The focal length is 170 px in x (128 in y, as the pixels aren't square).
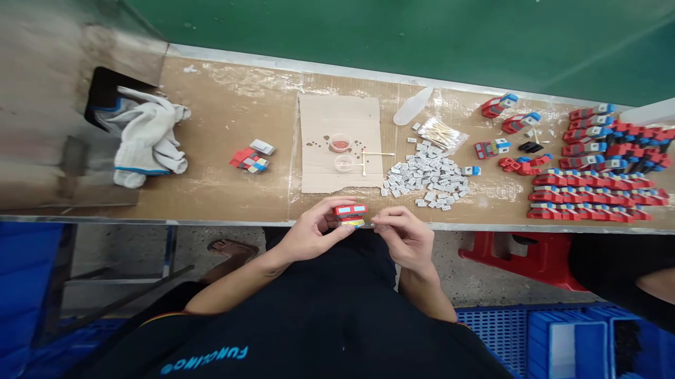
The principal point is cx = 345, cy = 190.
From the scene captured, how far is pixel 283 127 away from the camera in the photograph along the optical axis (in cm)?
31.3

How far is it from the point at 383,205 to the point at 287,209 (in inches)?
7.29

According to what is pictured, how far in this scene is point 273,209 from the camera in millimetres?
307

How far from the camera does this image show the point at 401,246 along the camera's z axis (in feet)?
0.696

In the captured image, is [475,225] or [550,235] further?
[550,235]

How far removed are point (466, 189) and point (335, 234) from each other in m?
0.310

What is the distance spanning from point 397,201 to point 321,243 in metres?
0.192

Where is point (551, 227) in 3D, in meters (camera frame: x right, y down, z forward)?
(0.486, 0.115, 0.390)

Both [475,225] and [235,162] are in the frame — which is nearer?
[235,162]

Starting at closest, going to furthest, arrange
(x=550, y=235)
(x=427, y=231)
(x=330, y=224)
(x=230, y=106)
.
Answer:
(x=427, y=231)
(x=330, y=224)
(x=230, y=106)
(x=550, y=235)

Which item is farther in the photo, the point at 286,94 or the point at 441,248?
the point at 441,248

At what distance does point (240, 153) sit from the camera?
27.1 centimetres

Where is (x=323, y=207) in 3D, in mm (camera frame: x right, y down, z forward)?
(-33, 32, 231)

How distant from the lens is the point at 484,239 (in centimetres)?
101.7

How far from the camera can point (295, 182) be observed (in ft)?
1.019

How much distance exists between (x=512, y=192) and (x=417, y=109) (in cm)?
32.9

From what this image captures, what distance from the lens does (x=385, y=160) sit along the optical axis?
330 mm

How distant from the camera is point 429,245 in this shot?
21.3cm

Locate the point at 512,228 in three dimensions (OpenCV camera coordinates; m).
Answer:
(0.377, 0.114, 0.375)

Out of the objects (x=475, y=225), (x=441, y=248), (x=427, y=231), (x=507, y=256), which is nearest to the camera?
(x=427, y=231)

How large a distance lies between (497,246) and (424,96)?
5.113 feet

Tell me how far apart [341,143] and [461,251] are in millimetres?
1335

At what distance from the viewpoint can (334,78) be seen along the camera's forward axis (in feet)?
1.076
